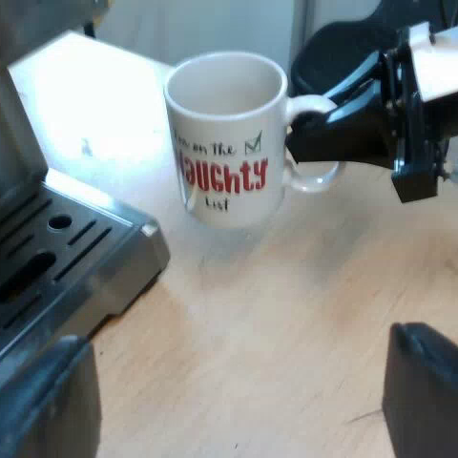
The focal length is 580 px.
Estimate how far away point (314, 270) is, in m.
0.51
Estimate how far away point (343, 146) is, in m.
0.37
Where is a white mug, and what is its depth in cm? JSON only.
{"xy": [224, 137], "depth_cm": 35.6}
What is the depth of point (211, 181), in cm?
38.8
